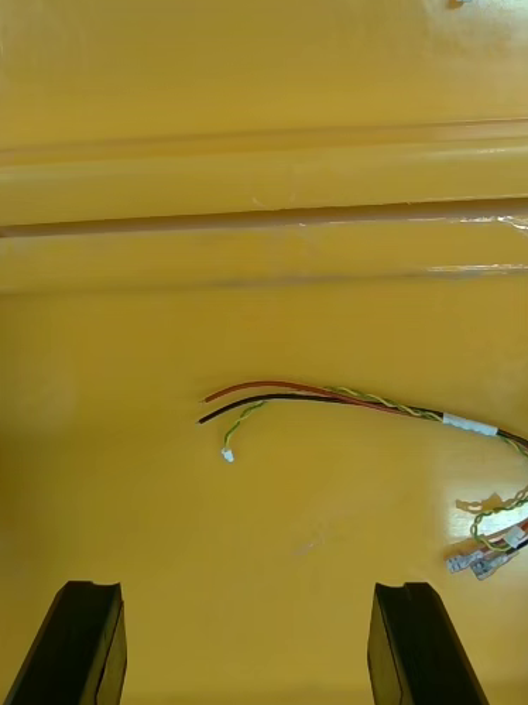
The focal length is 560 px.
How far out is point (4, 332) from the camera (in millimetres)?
219

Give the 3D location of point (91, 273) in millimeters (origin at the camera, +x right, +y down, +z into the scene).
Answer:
(-46, -21, 146)

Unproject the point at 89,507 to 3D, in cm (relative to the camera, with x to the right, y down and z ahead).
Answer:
(-7.8, 6.9, 24.8)

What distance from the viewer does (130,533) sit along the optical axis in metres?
0.253

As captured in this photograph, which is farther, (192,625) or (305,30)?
(192,625)

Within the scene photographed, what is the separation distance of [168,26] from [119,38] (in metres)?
0.017

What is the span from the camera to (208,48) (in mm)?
184

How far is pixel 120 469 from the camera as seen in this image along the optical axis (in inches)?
9.51

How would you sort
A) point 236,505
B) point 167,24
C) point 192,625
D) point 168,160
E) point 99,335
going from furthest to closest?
point 192,625
point 236,505
point 99,335
point 167,24
point 168,160

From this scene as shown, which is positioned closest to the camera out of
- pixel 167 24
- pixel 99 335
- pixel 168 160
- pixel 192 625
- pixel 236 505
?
pixel 168 160

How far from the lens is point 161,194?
139 mm

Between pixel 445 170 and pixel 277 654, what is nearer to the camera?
pixel 445 170

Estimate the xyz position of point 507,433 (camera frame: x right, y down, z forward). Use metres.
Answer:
(0.104, 0.034, 0.240)

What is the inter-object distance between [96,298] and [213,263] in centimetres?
8.6

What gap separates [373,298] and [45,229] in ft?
0.411

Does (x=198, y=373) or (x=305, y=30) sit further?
(x=198, y=373)

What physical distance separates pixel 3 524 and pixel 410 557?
186 mm

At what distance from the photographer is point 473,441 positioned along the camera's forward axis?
0.242 m

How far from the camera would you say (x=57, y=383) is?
227mm

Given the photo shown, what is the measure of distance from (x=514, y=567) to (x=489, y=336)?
118 millimetres

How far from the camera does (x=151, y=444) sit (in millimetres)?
237

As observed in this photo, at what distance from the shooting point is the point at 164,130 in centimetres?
19.3

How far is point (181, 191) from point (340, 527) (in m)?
0.176
